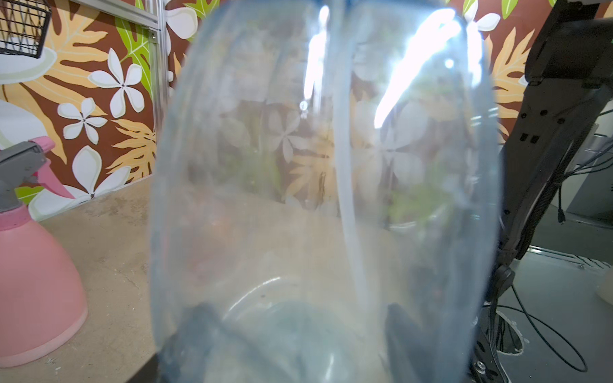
What's the distance to pixel (57,293) from the camera position, in cm?
~24.0 centimetres
the depth at pixel (469,21), in cm?
~48.9 centimetres
Say the depth of pixel (80,305). Answer in cm.
~26.9 centimetres
